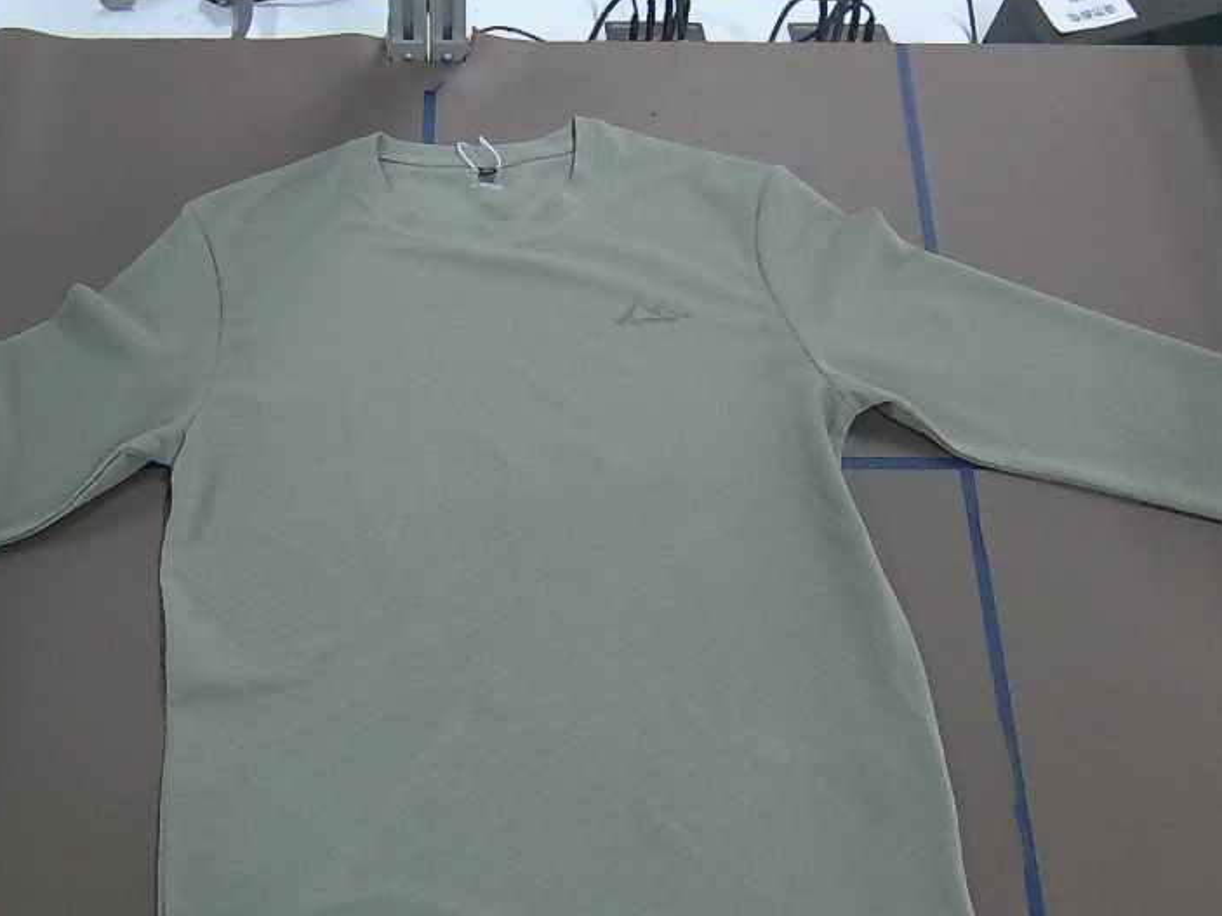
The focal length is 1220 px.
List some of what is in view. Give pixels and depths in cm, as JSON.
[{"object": "aluminium frame post", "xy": [425, 23], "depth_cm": 99.2}]
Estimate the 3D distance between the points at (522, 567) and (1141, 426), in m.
0.481
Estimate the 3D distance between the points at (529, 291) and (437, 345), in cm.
8.6
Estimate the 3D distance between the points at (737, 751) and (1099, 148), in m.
0.620
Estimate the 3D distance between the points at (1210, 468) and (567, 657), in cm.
50.4
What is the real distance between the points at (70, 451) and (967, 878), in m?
0.691
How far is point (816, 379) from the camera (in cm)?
90.8
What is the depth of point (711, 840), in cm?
79.8
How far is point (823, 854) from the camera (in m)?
0.799
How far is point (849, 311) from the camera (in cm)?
94.1
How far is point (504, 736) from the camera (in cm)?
82.4
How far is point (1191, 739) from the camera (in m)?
0.827
